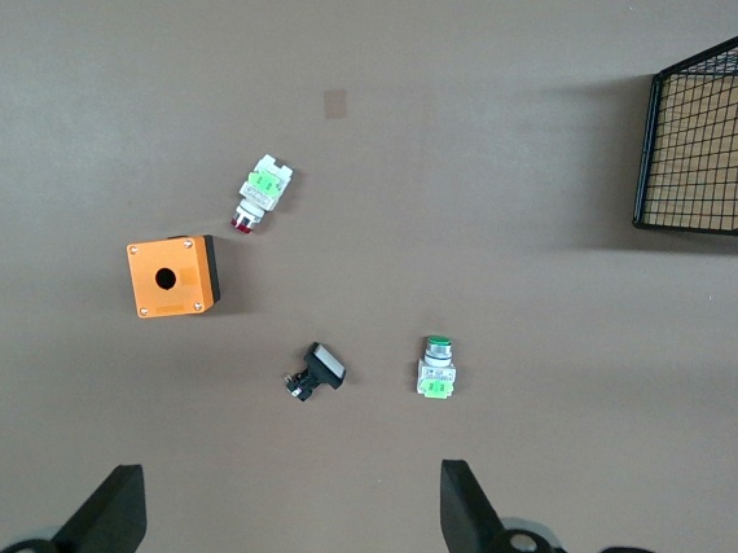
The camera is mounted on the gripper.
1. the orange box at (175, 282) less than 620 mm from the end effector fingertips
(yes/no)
Yes.
